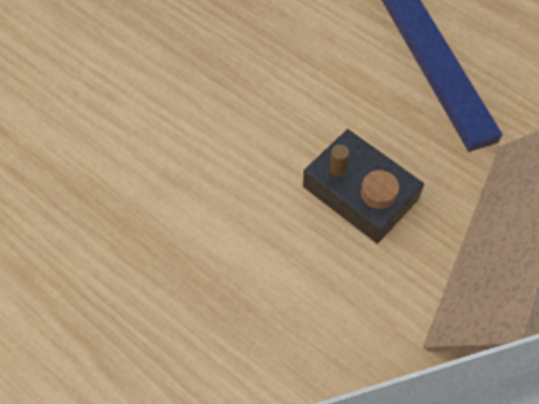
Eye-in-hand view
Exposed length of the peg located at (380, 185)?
about 0.9 centimeters

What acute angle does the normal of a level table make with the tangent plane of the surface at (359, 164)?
about 90°

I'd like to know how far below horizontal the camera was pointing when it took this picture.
about 60°

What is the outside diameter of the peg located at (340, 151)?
about 1.0 centimeters

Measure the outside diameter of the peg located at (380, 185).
about 2.2 centimeters

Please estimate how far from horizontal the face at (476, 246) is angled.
about 59°

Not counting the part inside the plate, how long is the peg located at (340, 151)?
about 2.0 centimeters

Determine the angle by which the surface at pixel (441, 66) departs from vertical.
about 90°

